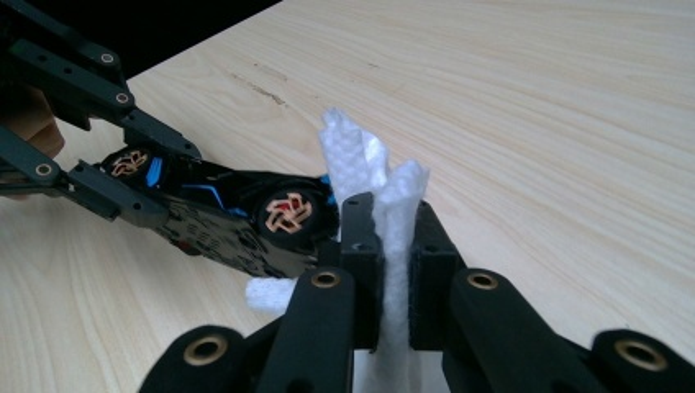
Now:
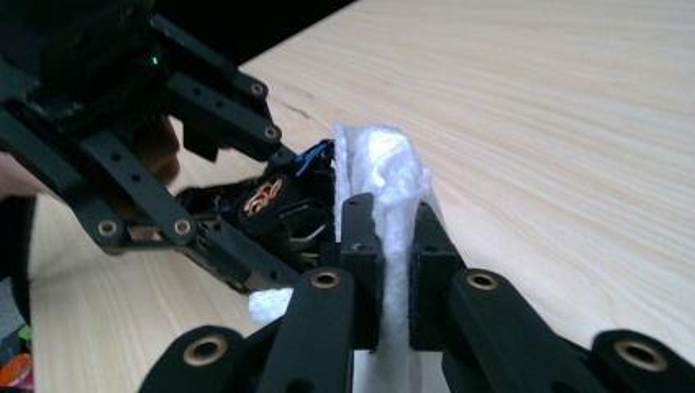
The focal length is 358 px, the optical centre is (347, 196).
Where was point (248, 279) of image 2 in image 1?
moved
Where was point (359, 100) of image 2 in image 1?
[340, 85]
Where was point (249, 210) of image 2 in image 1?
moved
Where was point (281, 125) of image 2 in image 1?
[248, 110]
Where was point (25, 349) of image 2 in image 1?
out of view
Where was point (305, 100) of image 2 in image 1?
[278, 83]
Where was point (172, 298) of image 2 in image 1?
[106, 327]
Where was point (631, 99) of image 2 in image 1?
[651, 95]
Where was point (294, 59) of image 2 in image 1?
[266, 35]
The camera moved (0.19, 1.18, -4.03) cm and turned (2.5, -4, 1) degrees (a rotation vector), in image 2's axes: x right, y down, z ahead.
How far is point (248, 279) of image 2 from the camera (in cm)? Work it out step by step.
Same point in image 1: it moved, so can't triangulate
Estimated depth ≈ 13.5 cm
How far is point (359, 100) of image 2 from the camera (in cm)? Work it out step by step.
Same point in image 1: (340, 85)
Lens distortion: small
Without the rotation = (340, 85) rotated by (-2.5, 4, -1) degrees = (363, 102)
Disparity in x = 363 - 359 = 4 px, too small to triangulate
Estimated depth ≈ 33.9 cm
